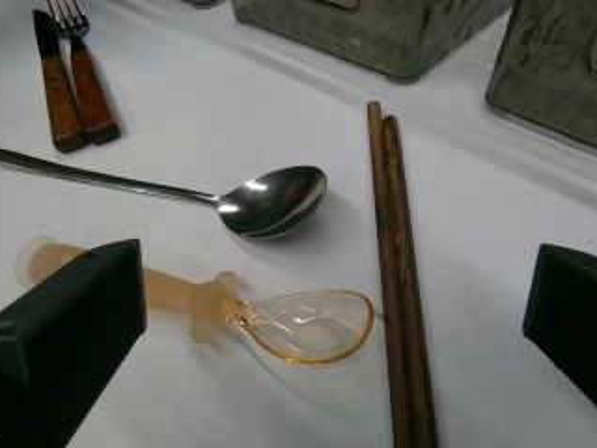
From the camera, how far is the metal spoon at (271, 200)?
Roughly 15.5cm.
Find the depth of the amber plastic spoon at (308, 327).
Roughly 13.4cm.
Okay, the surface at (349, 94) versus the surface at (144, 379): which one's closer to the camera?
The surface at (144, 379).
